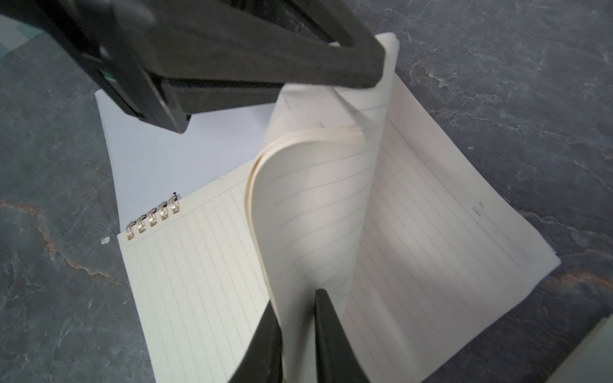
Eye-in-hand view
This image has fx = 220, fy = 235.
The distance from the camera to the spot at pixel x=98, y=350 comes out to 15.9 centimetres.
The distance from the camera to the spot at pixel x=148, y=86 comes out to 7.0 centimetres.
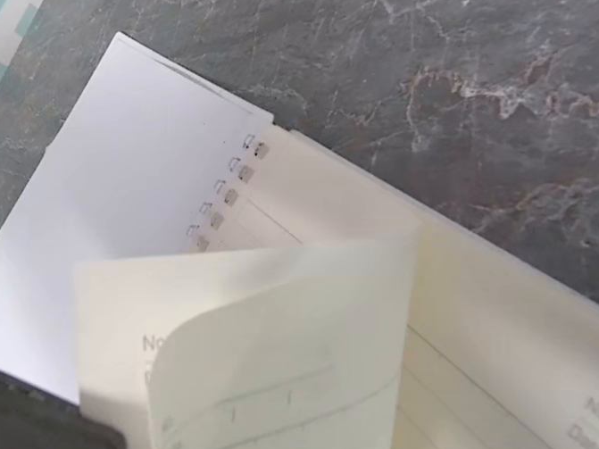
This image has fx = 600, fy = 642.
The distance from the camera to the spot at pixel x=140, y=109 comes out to 30.7 centimetres.
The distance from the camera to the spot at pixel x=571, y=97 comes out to 17.4 centimetres.
